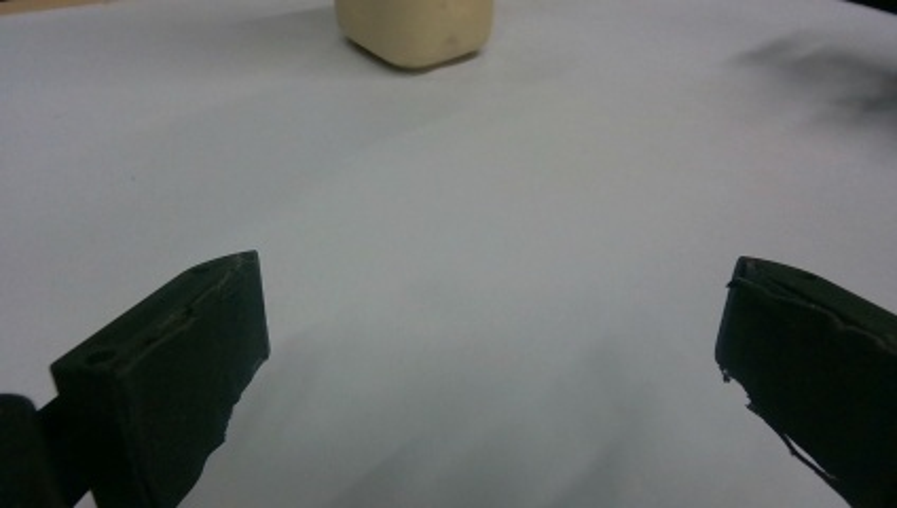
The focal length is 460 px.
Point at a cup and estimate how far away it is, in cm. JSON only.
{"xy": [415, 28], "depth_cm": 26.1}
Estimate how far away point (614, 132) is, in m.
0.256
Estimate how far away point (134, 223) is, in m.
0.177
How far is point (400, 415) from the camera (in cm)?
13.4
